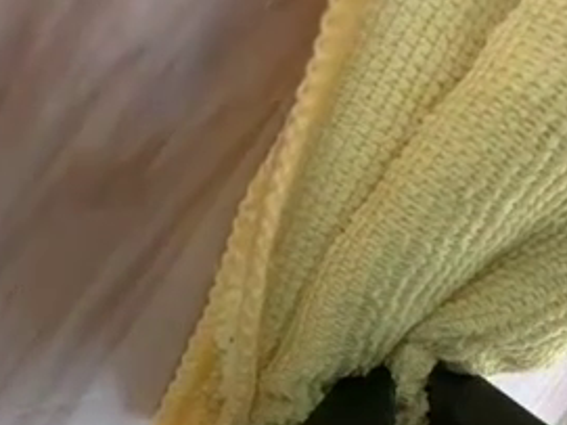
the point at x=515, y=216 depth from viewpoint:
3.5 inches.
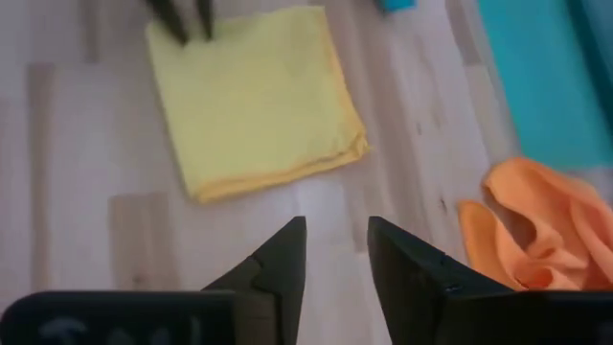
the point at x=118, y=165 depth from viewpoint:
8.4 inches.
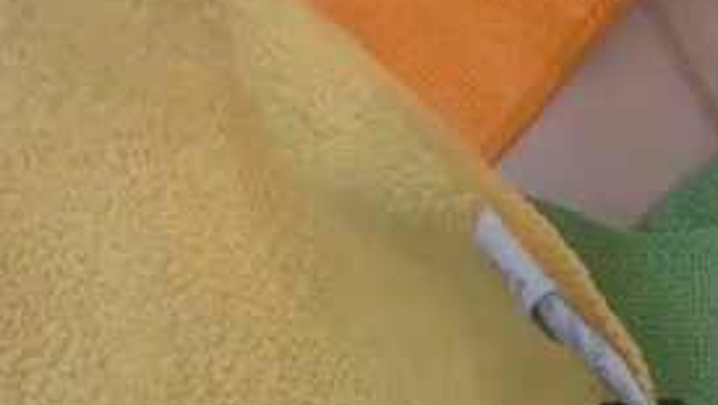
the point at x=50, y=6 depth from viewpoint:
7.6 inches.
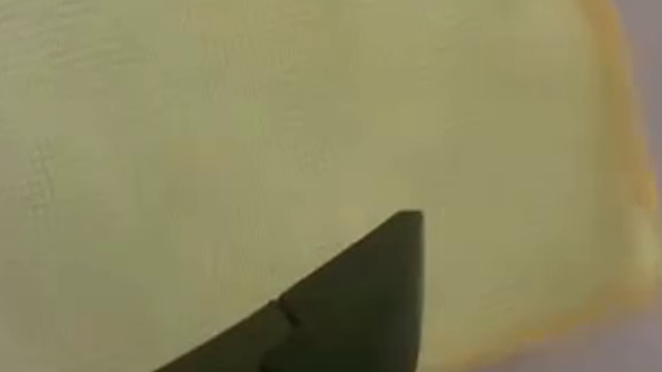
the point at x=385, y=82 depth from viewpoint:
5.8 inches.
